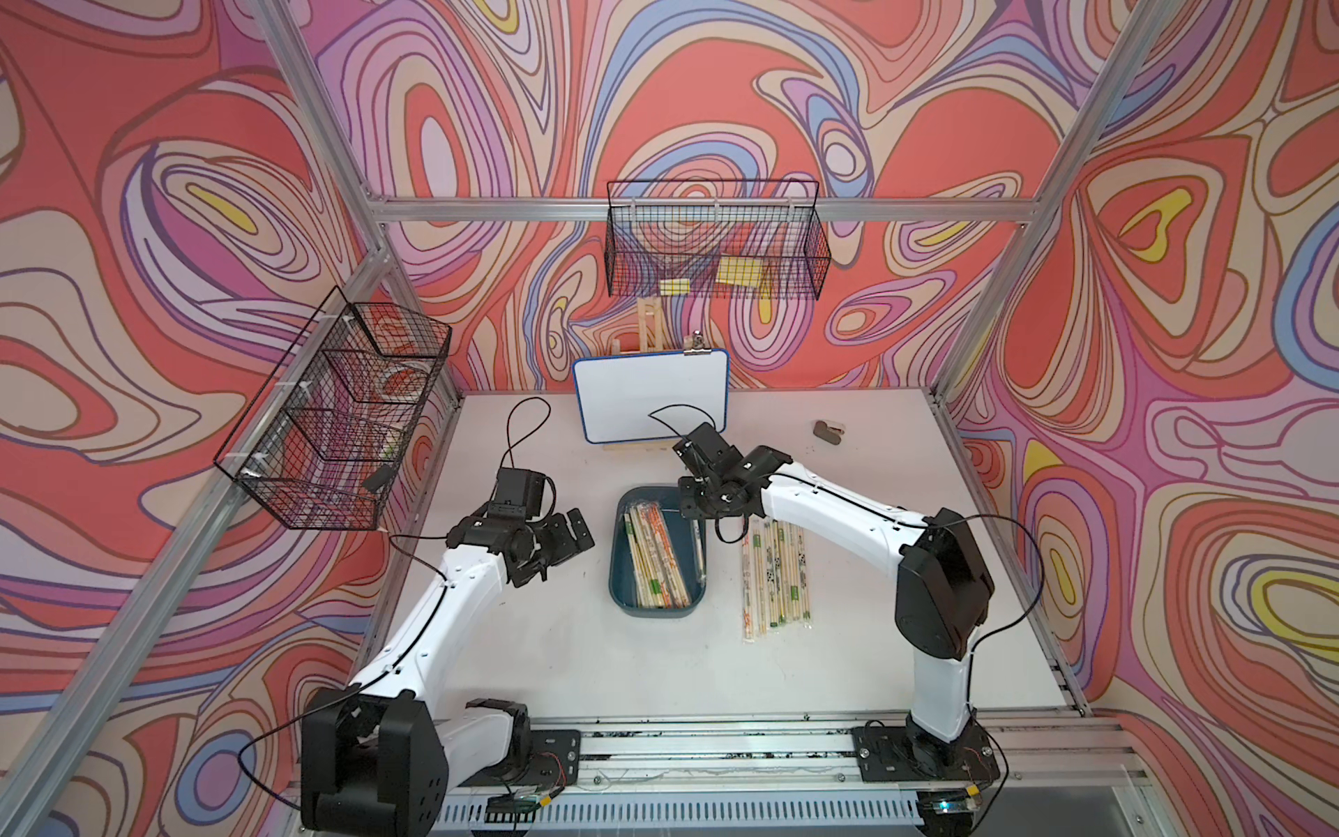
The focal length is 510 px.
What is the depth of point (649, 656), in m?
0.854
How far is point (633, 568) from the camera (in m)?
0.918
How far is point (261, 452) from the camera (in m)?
0.643
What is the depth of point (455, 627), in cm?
48.7
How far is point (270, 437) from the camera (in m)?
0.661
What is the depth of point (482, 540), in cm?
57.6
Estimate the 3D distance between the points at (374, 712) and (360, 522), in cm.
33.9
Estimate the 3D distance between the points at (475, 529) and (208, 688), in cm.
38.8
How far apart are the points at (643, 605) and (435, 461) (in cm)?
61.5
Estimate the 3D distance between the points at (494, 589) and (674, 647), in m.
0.427
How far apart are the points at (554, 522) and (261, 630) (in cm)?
41.2
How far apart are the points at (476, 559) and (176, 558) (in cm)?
32.7
